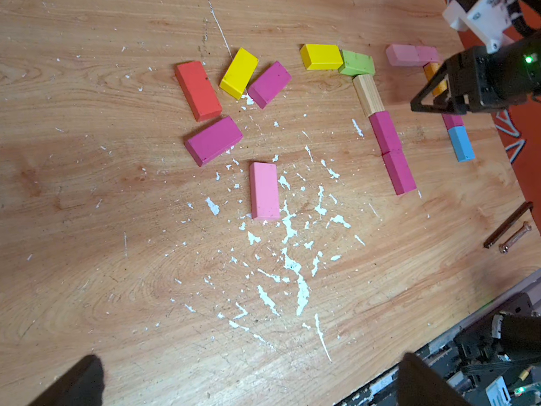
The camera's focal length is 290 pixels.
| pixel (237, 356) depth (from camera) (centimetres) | 28.8 |
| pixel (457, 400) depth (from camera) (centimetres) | 7.7 |
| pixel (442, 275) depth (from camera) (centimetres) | 44.9 |
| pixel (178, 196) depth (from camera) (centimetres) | 29.8 |
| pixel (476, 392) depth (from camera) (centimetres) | 42.1 |
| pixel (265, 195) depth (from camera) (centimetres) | 33.1 |
